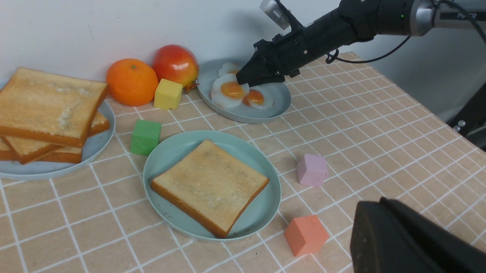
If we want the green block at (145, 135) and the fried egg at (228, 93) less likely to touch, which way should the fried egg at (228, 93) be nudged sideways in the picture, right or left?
right
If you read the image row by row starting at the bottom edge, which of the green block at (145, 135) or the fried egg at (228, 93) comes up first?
the green block
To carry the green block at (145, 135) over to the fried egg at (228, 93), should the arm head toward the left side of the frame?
no
